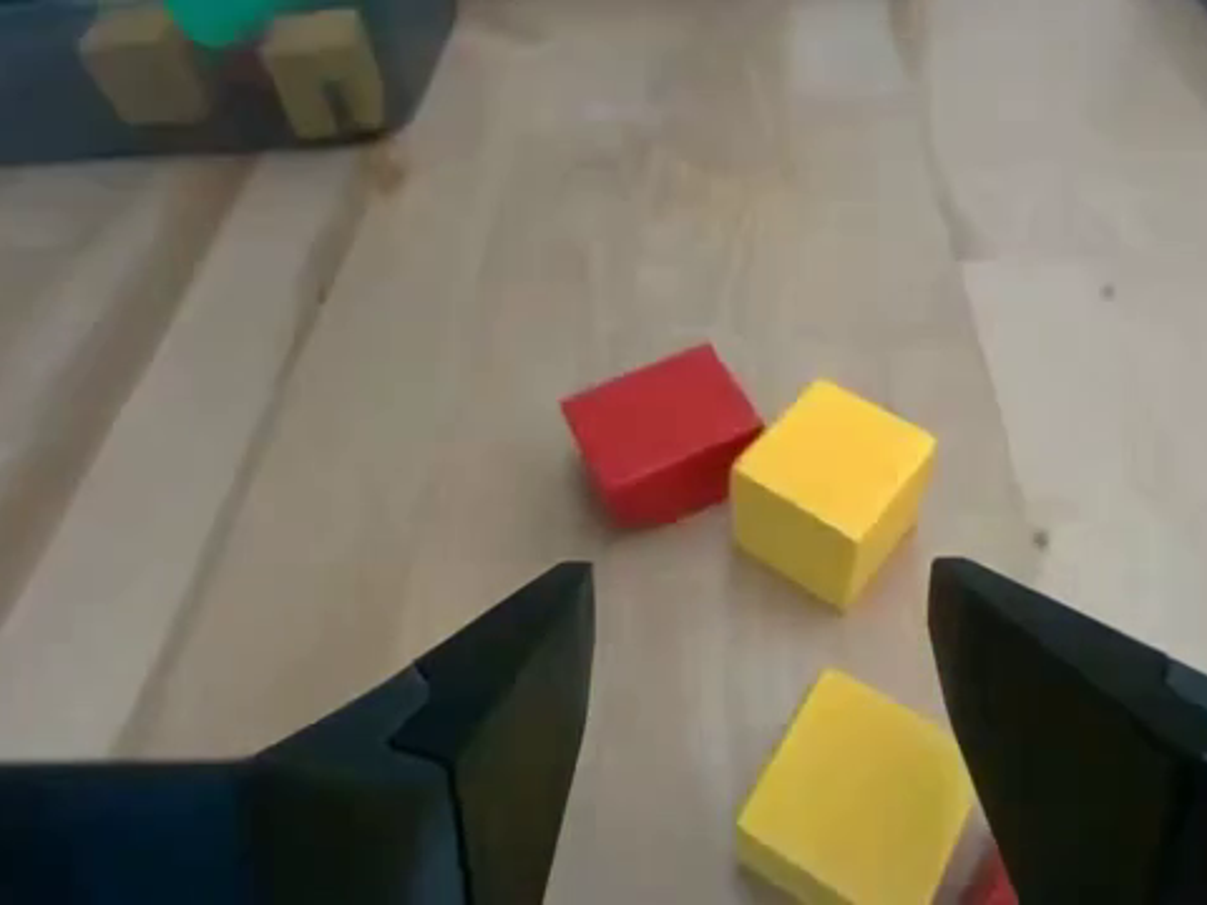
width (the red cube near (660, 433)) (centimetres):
3.9
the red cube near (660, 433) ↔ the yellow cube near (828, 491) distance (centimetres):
4.1
